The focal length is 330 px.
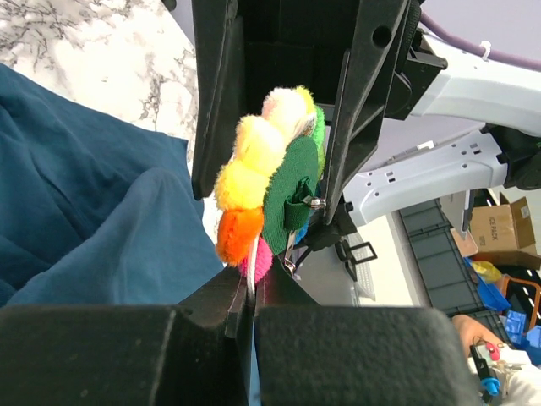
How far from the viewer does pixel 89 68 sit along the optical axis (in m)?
0.315

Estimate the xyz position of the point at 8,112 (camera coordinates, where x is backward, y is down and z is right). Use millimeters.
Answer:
(-218, -63, -176)

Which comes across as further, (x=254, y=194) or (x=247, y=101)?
(x=247, y=101)

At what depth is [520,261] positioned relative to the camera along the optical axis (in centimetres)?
219.3

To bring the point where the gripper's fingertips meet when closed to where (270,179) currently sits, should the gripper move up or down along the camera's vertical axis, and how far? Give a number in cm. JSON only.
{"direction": "up", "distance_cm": 2.7}

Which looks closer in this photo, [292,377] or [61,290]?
[292,377]

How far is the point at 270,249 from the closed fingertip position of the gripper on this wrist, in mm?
38

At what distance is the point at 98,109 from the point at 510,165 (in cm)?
44.6

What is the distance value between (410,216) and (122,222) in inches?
104.38

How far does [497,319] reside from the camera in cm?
191.8

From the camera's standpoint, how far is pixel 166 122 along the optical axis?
0.402 m

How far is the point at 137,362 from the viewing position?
0.099 feet

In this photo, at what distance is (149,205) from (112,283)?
0.096m

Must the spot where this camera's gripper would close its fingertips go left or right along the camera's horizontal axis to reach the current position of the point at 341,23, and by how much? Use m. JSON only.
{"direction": "right", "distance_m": 0.040}

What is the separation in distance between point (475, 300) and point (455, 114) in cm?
214.1

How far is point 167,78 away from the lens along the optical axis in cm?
43.8

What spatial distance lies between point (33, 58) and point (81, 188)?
114mm

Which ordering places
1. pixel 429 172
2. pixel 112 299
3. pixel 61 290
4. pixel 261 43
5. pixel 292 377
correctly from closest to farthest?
pixel 292 377 → pixel 61 290 → pixel 112 299 → pixel 261 43 → pixel 429 172

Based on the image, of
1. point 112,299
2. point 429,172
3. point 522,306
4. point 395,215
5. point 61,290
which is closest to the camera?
point 61,290

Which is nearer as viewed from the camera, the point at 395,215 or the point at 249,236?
the point at 249,236

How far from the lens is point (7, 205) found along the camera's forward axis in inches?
7.97

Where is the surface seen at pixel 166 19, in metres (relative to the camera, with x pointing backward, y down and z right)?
(-0.491, -0.280, -0.159)

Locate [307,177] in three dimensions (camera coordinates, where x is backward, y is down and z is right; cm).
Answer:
(-12.2, -1.1, 1.2)

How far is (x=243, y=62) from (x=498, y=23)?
1.928 feet

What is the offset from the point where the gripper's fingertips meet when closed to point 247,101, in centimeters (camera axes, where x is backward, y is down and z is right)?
(-4.1, -7.9, -0.8)

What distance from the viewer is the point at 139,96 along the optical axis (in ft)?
1.216

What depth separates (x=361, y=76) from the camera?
0.457 ft
